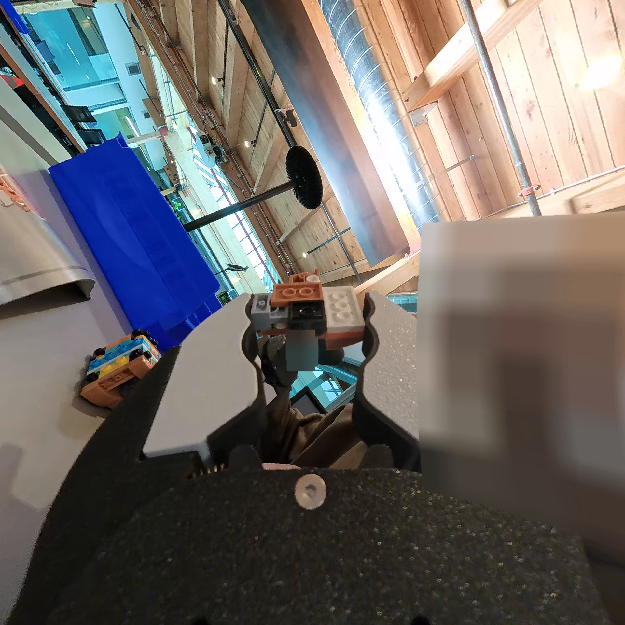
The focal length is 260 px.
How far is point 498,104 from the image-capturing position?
1523 mm

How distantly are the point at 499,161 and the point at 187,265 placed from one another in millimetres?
2750

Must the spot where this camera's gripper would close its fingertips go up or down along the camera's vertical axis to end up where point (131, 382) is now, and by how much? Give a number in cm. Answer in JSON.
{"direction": "down", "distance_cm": 5.2}

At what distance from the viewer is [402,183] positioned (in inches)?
79.99

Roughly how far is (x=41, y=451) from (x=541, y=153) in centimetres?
281.1

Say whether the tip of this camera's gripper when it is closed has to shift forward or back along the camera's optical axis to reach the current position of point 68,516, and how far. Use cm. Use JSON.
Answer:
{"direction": "back", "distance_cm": 9.4}

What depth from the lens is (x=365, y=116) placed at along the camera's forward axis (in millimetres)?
2296

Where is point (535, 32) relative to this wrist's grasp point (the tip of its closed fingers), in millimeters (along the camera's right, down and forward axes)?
(1403, -1753, 1504)

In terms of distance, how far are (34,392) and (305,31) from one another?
10.618 ft

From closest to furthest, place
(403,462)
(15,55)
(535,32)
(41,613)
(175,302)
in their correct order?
(41,613), (403,462), (175,302), (15,55), (535,32)

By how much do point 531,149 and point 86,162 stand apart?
2696mm

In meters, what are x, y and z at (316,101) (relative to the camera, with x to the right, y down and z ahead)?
(0.035, -1.838, 2.284)

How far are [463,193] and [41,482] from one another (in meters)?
3.089

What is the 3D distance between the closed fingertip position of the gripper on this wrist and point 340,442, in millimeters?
394

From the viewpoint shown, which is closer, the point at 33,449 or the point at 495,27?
the point at 33,449

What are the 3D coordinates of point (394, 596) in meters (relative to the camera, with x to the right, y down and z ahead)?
(0.012, 0.041, 0.038)

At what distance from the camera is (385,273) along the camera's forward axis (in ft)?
7.742

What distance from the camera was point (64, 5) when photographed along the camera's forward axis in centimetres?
441.4

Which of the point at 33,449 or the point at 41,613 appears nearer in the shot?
the point at 41,613

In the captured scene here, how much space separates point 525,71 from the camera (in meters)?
1.771

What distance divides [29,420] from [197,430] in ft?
0.295

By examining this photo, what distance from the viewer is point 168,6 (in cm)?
476.4

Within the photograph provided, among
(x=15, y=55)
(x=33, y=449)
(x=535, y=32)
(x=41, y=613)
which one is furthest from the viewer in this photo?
(x=535, y=32)

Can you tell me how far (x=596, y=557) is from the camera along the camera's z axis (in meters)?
0.208

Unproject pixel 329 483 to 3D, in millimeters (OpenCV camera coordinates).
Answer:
(3, 33, 51)

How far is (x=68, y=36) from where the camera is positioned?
4654mm
